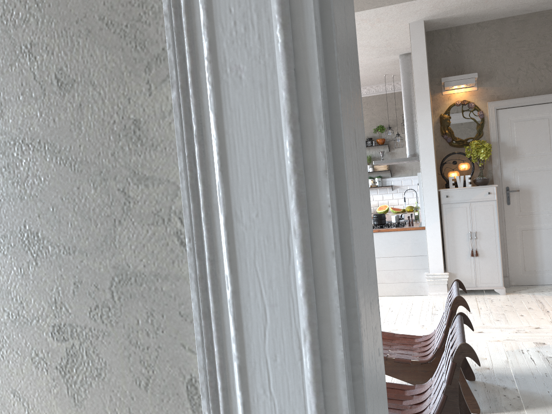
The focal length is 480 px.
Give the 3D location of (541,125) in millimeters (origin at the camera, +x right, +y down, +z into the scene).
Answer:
(2943, -975, 5739)

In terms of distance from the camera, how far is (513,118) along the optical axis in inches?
229

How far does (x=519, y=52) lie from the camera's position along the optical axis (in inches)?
228

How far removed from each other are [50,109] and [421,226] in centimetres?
549

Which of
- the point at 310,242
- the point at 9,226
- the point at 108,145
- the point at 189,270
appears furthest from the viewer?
the point at 9,226

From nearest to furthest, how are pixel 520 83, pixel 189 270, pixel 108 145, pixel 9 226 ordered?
pixel 189 270
pixel 108 145
pixel 9 226
pixel 520 83

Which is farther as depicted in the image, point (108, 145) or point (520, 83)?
point (520, 83)

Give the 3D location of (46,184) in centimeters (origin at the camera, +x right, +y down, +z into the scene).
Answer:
(-37, -3, 71)

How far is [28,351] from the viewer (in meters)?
0.74

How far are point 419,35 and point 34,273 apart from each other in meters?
5.70

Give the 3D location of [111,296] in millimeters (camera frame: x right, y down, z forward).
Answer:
(-266, 129, 684)

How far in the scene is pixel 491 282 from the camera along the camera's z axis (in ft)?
18.5

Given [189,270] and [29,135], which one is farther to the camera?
[29,135]

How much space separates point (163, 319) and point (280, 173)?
0.89 feet

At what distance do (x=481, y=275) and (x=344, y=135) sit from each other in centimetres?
559

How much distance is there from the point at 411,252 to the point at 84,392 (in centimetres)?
548

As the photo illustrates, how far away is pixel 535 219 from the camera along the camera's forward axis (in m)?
5.82

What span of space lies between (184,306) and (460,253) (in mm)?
5511

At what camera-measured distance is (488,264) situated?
18.5ft

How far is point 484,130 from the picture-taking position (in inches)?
234

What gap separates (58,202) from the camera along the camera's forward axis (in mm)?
702

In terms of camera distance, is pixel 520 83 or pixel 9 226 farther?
pixel 520 83

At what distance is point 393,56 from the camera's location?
23.5ft
